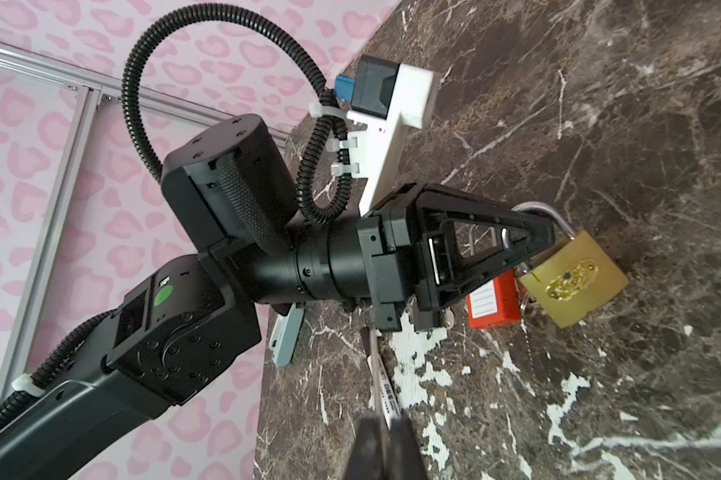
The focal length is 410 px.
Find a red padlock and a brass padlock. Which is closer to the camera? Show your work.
Red padlock: pixel (493, 305), depth ≈ 32.0 cm
Brass padlock: pixel (576, 278), depth ≈ 24.5 cm
Comparison: 24.5 < 32.0
Closer: brass padlock
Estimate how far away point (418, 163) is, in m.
0.480
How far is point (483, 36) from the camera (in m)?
0.422
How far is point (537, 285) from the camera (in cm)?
25.9
